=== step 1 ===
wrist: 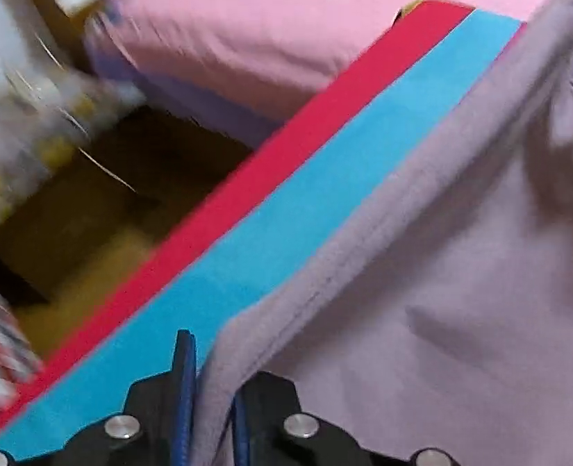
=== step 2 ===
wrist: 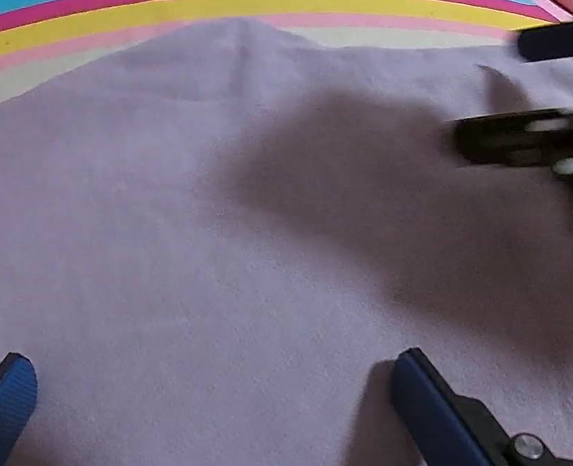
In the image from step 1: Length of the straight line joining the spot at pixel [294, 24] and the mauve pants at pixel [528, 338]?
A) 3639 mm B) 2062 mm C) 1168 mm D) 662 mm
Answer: D) 662 mm
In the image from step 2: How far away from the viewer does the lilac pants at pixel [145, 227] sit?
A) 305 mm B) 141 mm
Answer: B) 141 mm
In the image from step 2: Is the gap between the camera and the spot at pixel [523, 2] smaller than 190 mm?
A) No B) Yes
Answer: A) No
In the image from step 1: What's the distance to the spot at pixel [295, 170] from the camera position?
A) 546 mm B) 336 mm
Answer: B) 336 mm
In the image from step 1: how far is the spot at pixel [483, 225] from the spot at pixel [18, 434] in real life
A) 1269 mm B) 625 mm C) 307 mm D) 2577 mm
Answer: C) 307 mm
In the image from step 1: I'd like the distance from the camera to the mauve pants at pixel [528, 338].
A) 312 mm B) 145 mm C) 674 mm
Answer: B) 145 mm
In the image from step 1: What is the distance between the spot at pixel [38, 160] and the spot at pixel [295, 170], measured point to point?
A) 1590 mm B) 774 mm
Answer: B) 774 mm
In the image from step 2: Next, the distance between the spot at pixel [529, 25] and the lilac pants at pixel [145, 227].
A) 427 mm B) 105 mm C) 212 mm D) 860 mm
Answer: A) 427 mm
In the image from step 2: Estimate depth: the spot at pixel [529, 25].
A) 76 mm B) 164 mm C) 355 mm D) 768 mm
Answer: C) 355 mm
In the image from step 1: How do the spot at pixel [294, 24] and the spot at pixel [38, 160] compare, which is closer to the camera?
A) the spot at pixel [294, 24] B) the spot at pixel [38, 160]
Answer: A) the spot at pixel [294, 24]
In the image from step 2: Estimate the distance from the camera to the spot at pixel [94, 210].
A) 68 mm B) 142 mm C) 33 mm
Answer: B) 142 mm
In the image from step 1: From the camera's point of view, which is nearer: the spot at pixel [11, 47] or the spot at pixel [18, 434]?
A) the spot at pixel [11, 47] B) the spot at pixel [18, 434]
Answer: B) the spot at pixel [18, 434]
